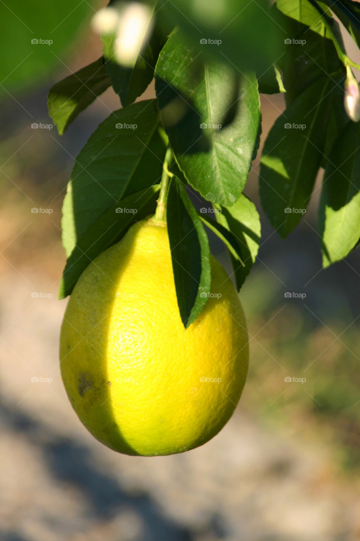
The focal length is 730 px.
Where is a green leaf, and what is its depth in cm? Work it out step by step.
Position in the image: (204, 109)
Edges: (178, 31), (234, 200)
Size in pixels = √((234 - 178)² + (200 - 31)²) = 178 px
Actual size ≈ 5.9 cm
Depth = focal length × actual size / size in pixels = 730 × 5.9 / 178 = 24.2 cm
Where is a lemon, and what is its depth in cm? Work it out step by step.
Position in the image: (150, 351)
Edges: (123, 237), (175, 452)
Size in pixels = √((175 - 123)² + (452 - 237)²) = 221 px
Actual size ≈ 8.5 cm
Depth = focal length × actual size / size in pixels = 730 × 8.5 / 221 = 28.1 cm
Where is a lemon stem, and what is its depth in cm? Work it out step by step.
Position in the image: (163, 188)
Edges: (159, 221), (169, 147)
Size in pixels = √((169 - 159)² + (221 - 147)²) = 75 px
Actual size ≈ 3.0 cm
Depth = focal length × actual size / size in pixels = 730 × 3.0 / 75 = 29.2 cm
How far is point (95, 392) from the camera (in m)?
0.28
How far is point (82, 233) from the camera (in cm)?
30.0
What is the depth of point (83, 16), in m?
0.14
